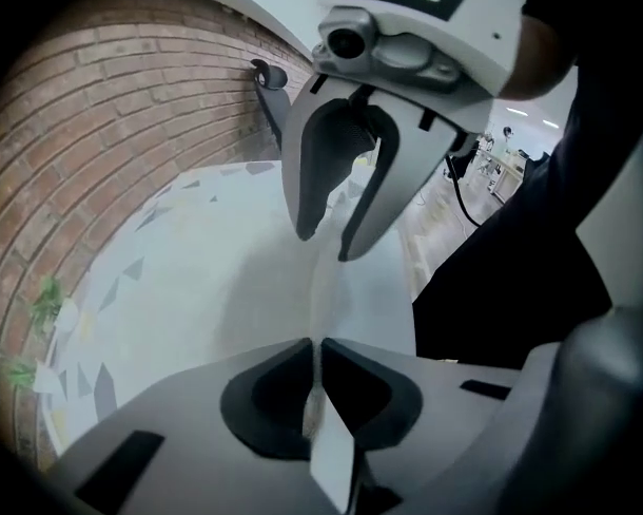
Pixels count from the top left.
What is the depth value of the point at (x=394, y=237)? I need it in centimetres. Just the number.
19
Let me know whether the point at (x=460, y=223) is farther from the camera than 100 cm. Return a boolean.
true
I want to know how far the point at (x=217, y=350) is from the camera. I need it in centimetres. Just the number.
11
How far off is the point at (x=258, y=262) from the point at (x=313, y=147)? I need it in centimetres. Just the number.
13
